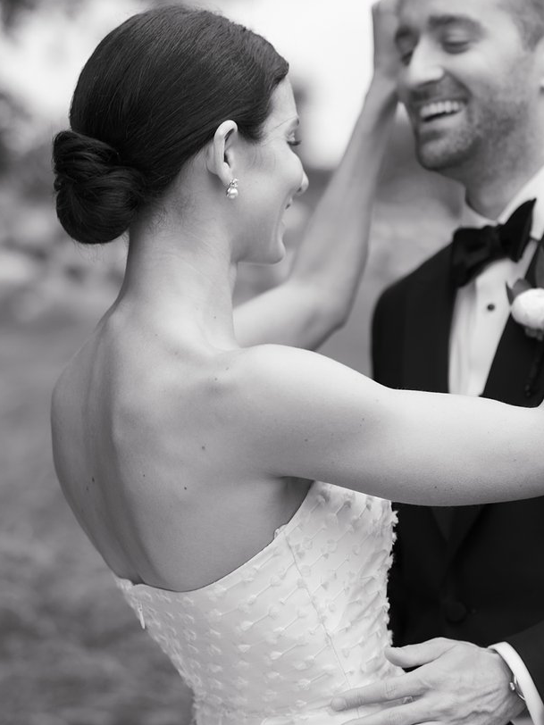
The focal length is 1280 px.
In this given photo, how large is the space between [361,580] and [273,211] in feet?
2.33

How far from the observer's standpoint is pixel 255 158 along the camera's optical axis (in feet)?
7.67

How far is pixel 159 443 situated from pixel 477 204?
129 centimetres

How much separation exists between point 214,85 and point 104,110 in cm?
20

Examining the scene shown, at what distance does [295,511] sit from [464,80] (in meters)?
1.23

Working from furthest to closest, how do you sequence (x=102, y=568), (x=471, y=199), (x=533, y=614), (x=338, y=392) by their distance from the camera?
(x=102, y=568) → (x=471, y=199) → (x=533, y=614) → (x=338, y=392)

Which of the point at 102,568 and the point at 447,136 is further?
the point at 102,568

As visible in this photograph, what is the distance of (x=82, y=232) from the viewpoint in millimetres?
2372

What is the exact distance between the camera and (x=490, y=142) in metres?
2.98

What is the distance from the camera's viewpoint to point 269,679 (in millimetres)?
2327

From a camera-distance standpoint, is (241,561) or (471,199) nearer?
(241,561)

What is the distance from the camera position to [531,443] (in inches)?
84.7

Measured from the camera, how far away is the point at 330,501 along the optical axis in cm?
235

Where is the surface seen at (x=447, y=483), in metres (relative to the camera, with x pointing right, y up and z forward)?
(0.30, -0.20, 2.13)

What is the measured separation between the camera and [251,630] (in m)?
2.27

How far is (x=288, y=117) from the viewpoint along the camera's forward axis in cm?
241

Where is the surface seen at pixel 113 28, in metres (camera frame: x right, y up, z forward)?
(-0.29, 0.62, 2.39)

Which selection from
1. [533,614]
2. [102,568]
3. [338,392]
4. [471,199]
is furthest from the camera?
[102,568]

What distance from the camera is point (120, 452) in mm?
2236

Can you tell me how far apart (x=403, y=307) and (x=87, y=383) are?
3.58 ft

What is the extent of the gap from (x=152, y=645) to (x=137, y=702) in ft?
1.17

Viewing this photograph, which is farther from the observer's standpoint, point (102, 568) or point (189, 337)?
point (102, 568)

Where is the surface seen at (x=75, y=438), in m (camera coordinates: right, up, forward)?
(-0.37, -0.15, 2.45)
